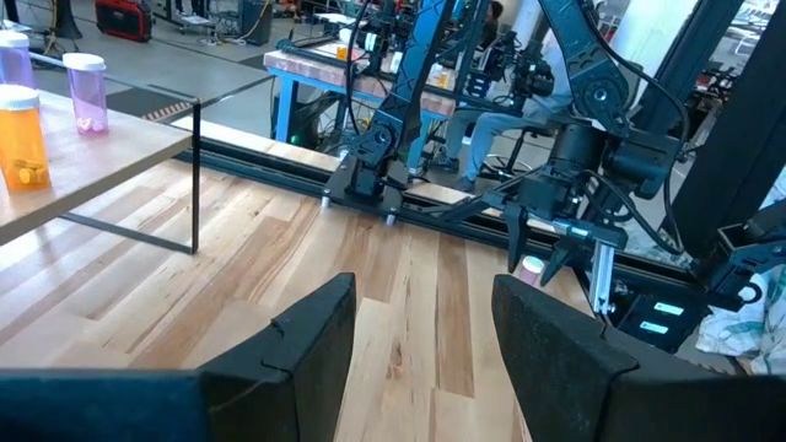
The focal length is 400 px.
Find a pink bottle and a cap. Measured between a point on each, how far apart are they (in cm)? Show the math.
Pink bottle: at (86, 65), depth ≈ 32.2 cm
Cap: at (20, 42), depth ≈ 32.9 cm
Difference in the image plane ≈ 6.4 cm
Depth difference = 32.9 − 32.2 = 0.7 cm
Straight-line distance = √(difference in the image plane² + depth difference²) = √(6.4² + 0.7²) = 6.4 cm
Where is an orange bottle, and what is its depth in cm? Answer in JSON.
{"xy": [22, 154], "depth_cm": 25.2}
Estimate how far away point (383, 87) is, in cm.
150.7
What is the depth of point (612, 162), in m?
0.475
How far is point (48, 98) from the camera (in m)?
0.378
